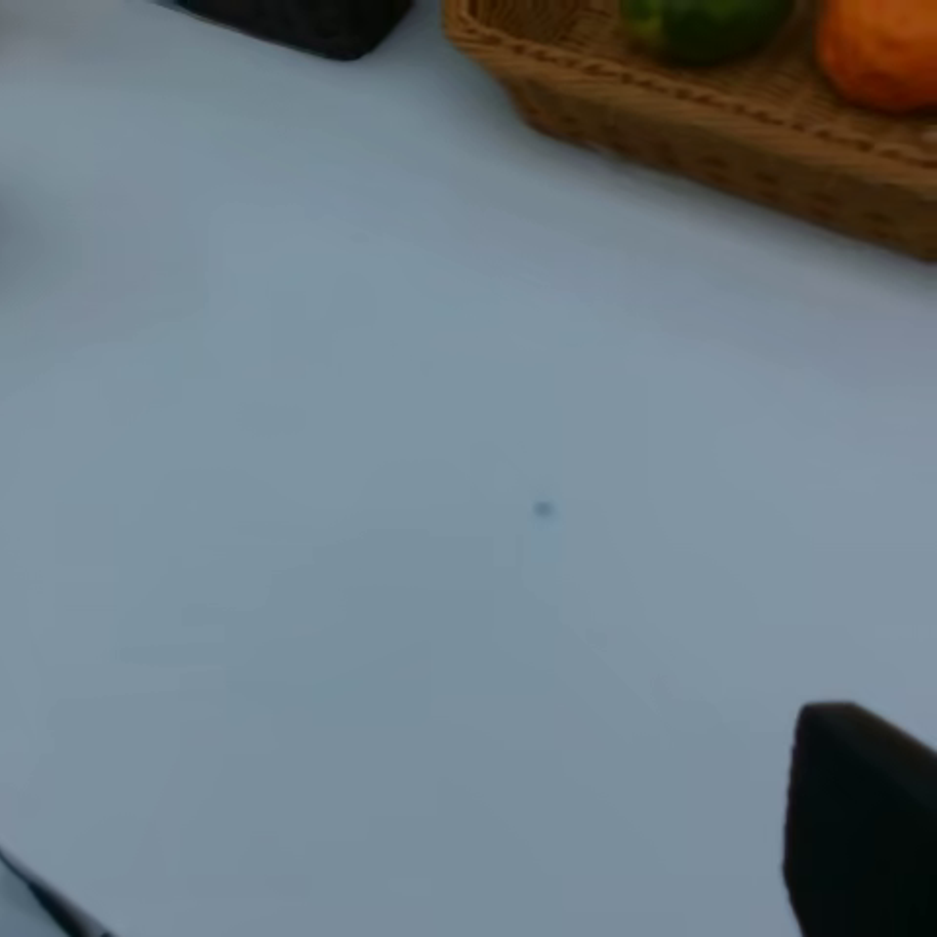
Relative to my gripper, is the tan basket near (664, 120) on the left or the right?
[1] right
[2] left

1

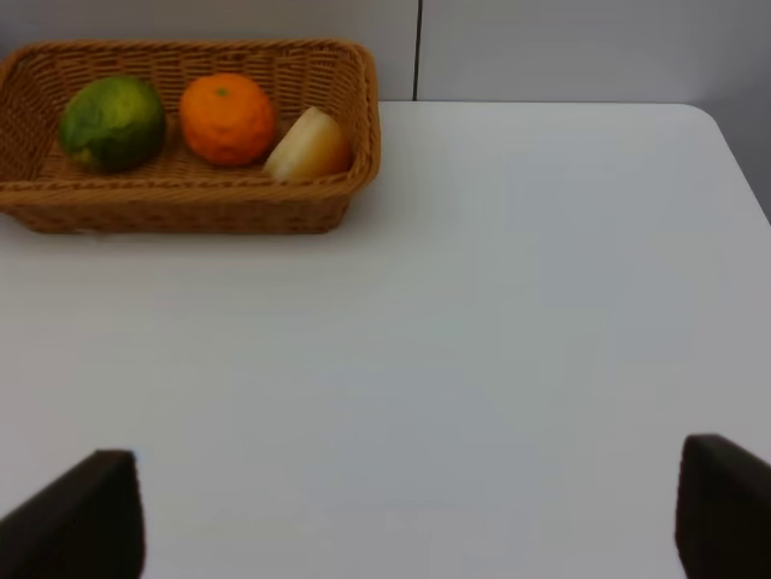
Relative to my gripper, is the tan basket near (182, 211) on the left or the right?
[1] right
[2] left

2

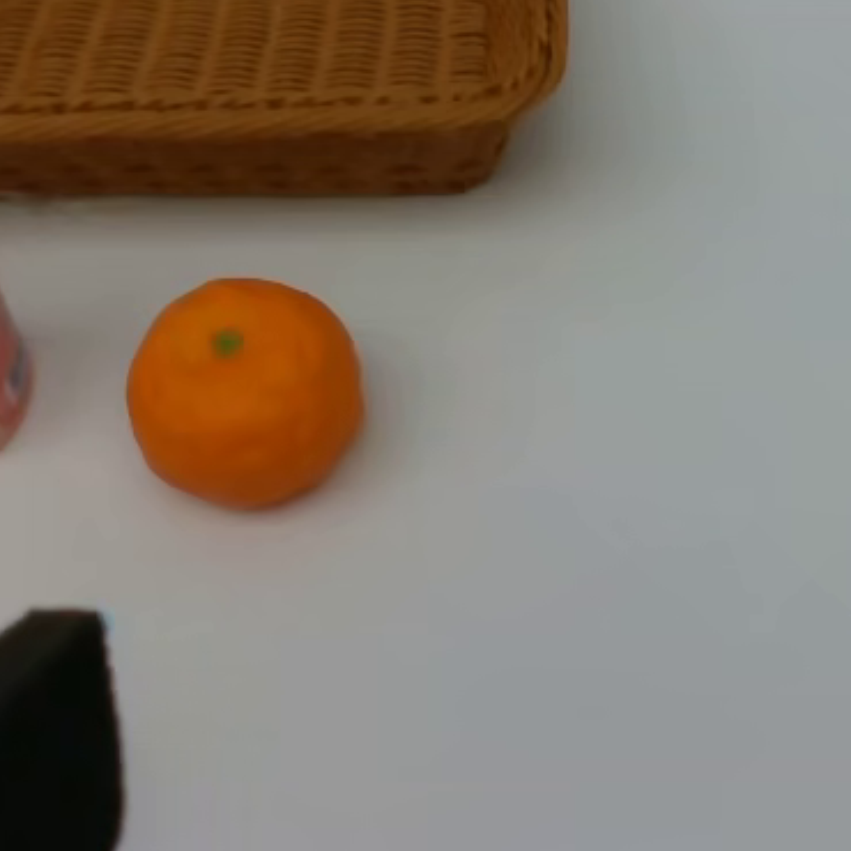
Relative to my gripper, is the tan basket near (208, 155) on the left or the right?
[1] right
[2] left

2

